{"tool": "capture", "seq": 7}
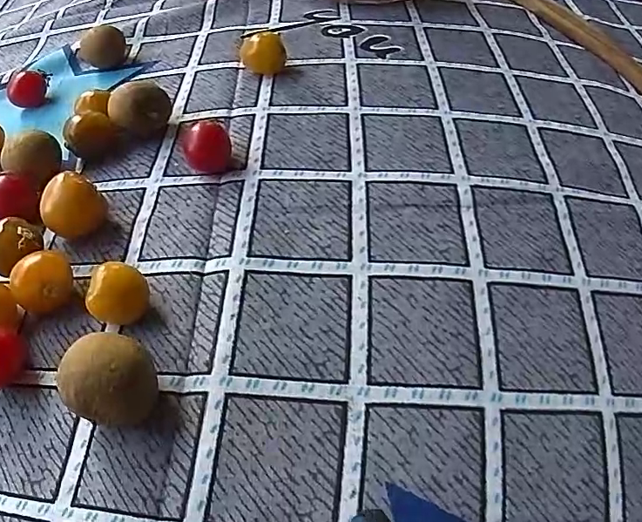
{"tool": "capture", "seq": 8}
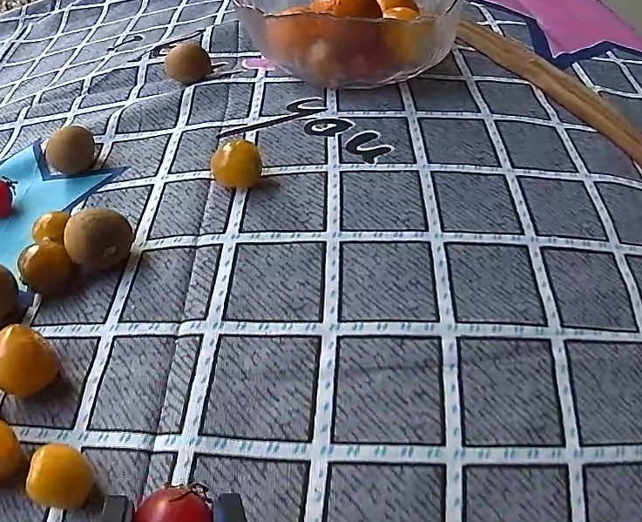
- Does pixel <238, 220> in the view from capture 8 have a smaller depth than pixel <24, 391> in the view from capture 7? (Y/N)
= N
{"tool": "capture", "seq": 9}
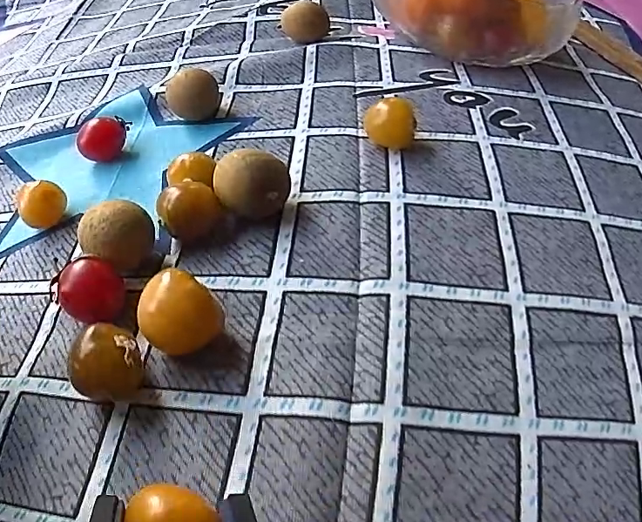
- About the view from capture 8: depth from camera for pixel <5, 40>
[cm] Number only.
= 45.3
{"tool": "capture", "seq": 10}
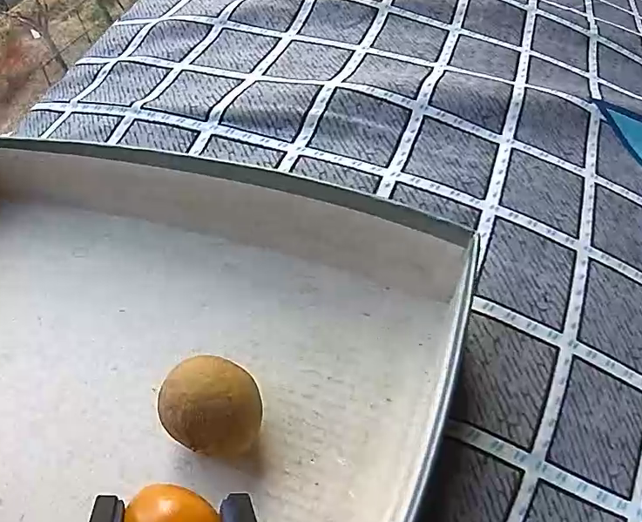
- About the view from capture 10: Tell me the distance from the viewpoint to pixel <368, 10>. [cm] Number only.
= 27.5
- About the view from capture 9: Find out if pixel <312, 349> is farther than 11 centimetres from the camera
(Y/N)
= Y
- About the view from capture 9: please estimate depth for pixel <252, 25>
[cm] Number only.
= 30.8
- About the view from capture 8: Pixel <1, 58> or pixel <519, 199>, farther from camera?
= pixel <1, 58>
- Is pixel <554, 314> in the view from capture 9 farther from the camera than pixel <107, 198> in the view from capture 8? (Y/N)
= N
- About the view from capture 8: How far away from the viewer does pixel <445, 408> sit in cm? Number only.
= 15.3
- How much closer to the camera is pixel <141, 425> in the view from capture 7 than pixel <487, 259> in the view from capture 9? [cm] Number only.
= 3.6
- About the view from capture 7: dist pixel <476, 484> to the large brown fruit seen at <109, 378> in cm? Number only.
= 10.0
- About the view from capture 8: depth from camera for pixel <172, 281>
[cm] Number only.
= 19.2
